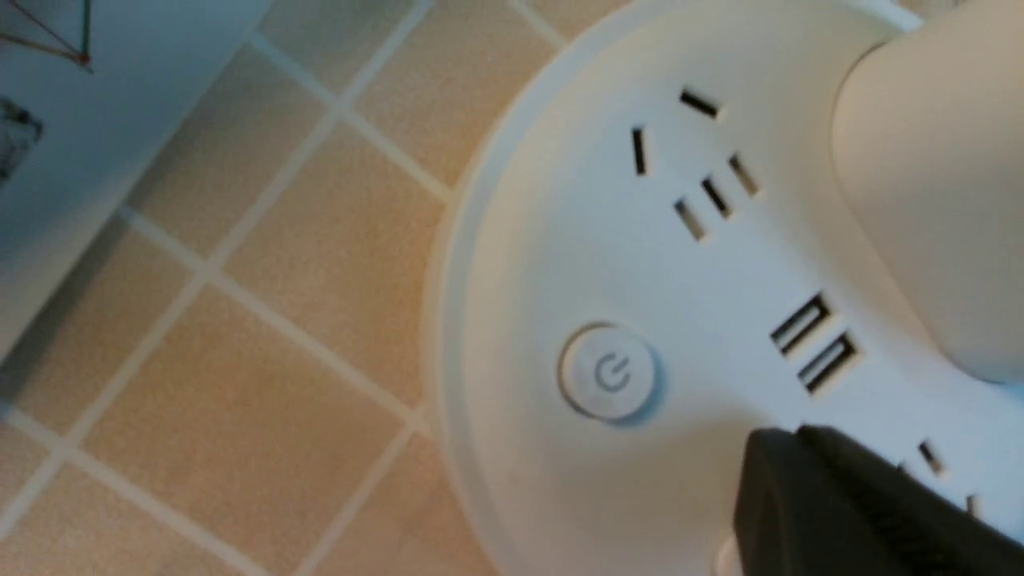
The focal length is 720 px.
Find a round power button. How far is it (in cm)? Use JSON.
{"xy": [606, 370], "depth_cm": 11.6}
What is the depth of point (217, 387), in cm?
13.2
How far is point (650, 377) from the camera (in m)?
0.118
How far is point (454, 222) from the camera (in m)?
0.116
